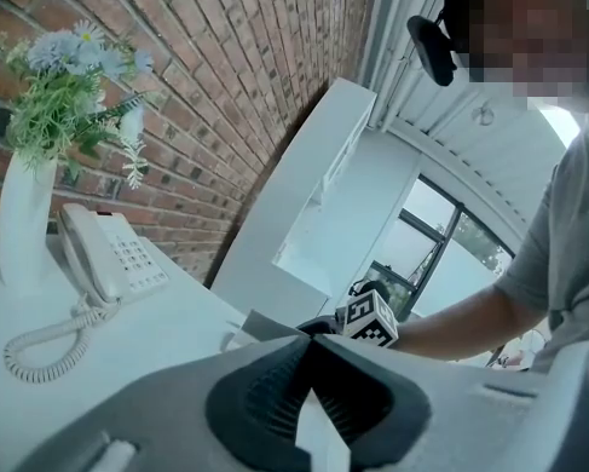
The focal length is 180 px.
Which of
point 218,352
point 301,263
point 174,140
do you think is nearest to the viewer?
point 218,352

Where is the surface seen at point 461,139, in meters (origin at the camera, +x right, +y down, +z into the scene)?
(1.993, -1.231, 1.567)

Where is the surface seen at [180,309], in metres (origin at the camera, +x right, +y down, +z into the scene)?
(-0.219, 0.135, 0.307)

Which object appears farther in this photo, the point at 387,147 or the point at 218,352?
the point at 387,147

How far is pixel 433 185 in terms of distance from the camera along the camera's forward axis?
7.444 ft

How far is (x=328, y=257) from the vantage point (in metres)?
2.161

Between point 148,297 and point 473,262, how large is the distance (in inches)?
142.91

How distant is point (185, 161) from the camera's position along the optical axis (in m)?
0.514

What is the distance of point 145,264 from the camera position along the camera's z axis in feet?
1.015

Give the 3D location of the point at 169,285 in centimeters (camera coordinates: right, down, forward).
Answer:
(-27.1, 10.1, 35.1)

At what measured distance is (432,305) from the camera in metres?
2.196

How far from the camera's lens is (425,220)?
229.2 cm

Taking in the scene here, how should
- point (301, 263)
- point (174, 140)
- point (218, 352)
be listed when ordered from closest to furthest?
1. point (218, 352)
2. point (174, 140)
3. point (301, 263)

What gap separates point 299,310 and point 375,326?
0.736m

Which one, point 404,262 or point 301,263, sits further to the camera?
point 404,262

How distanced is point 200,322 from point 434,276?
2.983 m

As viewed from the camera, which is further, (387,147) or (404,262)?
(404,262)

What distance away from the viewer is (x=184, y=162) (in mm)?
512

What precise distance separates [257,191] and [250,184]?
0.108 meters

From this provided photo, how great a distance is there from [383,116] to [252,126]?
1.897 meters

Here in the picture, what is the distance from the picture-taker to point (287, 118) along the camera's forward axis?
0.879 metres

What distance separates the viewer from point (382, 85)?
1.313 metres

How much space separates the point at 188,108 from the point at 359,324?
0.635m
